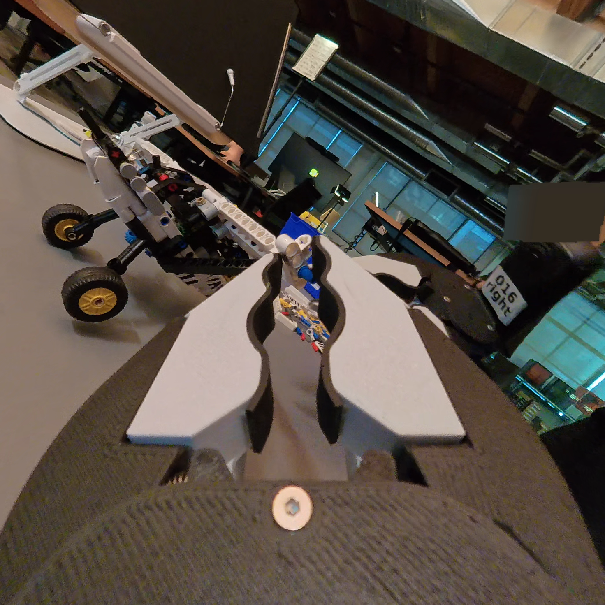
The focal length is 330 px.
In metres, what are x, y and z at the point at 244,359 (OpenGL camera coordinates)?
(-0.014, -0.014, -0.081)

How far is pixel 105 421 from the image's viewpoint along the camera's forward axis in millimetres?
67

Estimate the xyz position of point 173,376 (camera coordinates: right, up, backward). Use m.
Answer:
(-0.030, -0.017, -0.077)

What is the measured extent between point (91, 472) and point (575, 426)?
47.8 cm

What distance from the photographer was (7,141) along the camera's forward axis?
0.305 m

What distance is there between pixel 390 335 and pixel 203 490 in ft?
0.185

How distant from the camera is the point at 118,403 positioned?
7.1 cm

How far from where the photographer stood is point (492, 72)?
3.459m

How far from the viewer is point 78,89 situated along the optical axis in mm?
4212

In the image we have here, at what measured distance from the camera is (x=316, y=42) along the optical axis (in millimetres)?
2492

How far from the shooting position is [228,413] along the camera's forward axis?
0.069 metres

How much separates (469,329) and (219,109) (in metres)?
0.474

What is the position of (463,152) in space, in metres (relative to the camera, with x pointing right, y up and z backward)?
(2.297, 2.150, -4.633)

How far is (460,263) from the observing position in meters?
1.747

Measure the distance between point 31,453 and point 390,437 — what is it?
13.3 centimetres

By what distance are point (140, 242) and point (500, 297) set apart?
0.879ft

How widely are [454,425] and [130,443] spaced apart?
0.207ft

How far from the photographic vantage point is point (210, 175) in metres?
2.731
